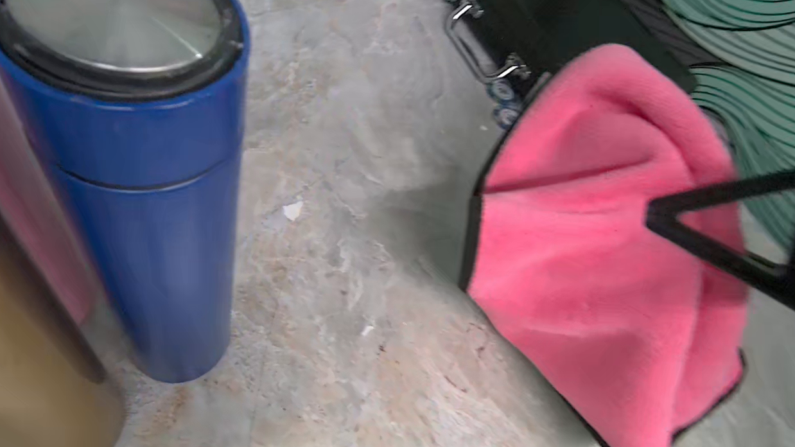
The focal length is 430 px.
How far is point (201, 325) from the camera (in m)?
0.219
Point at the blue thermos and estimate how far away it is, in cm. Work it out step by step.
Position in the image: (143, 186)
Edges: (59, 191), (244, 103)
Apparent size = √((244 - 59)² + (191 - 103)²) = 205 px
True size ≈ 5.9 cm
Depth = focal length × true size / apparent size = 430 × 5.9 / 205 = 12.4 cm
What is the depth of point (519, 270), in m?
0.299
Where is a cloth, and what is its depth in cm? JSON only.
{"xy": [596, 264], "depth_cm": 27.8}
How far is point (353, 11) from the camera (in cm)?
52.7
